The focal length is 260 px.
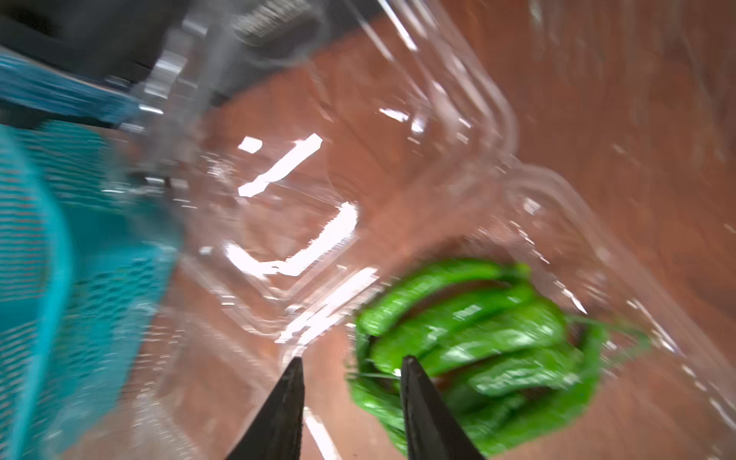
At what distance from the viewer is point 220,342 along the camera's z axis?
10.10 inches

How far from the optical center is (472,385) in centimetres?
15.9

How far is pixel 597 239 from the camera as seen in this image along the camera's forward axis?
0.456 feet

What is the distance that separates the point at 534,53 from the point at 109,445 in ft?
2.025

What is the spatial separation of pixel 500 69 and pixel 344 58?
0.342ft

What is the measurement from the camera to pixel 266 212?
224 mm

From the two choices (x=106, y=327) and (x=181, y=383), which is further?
(x=181, y=383)

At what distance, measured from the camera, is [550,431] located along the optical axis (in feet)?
0.460

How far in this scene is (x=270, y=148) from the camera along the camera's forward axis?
218 mm

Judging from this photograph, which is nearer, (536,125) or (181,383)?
(536,125)

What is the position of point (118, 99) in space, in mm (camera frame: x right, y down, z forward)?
(-164, -82, 175)

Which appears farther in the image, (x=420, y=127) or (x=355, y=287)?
(x=355, y=287)

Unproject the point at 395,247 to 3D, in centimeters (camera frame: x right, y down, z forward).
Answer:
(2.5, 1.3, 18.3)

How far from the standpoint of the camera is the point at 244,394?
0.813 ft

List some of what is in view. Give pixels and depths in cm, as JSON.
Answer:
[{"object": "peppers", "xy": [477, 331], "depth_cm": 15.1}]

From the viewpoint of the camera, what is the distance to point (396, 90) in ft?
0.572

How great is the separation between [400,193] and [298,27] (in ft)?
0.381

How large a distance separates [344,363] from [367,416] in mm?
40
